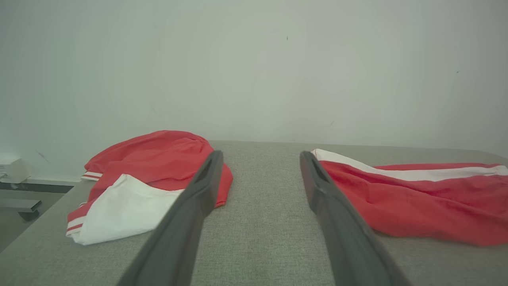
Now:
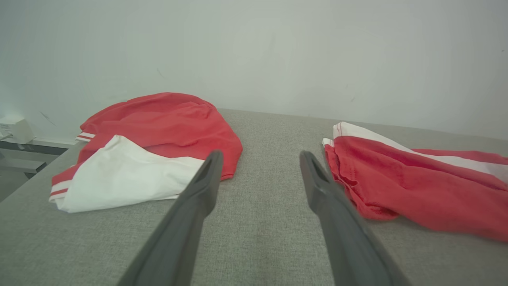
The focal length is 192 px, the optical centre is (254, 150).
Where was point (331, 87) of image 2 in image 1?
[310, 114]
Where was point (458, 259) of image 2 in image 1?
[418, 260]
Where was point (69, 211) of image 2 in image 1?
[84, 243]
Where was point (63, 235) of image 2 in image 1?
[80, 265]
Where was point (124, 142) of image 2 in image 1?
[129, 180]
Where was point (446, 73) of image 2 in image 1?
[409, 96]
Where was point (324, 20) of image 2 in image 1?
[297, 60]
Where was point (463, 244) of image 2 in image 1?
[423, 246]
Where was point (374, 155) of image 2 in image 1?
[344, 176]
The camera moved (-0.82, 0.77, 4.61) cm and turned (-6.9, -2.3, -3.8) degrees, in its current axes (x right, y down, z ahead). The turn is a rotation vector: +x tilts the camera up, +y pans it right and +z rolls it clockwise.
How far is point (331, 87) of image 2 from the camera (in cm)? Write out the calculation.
In image 1: (310, 114)
Lens distortion: small
Corrected for the turn = (310, 114) rotated by (6.9, 2.3, 3.8) degrees = (323, 93)
Disparity in x = 323 − 331 = -8 px, too small to triangulate
Estimated depth ≈ 56.8 cm
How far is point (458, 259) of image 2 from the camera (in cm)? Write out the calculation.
In image 1: (418, 260)
Lens distortion: too large to triangulate
Estimated depth ≈ 17.3 cm
